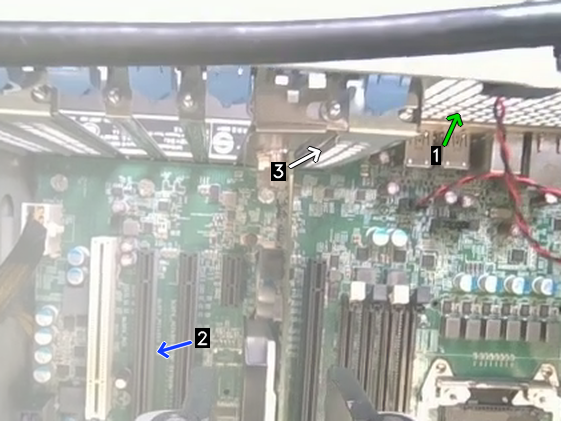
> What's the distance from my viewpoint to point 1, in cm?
21.7
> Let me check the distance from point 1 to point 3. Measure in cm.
6.6
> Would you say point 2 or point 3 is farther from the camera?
point 2
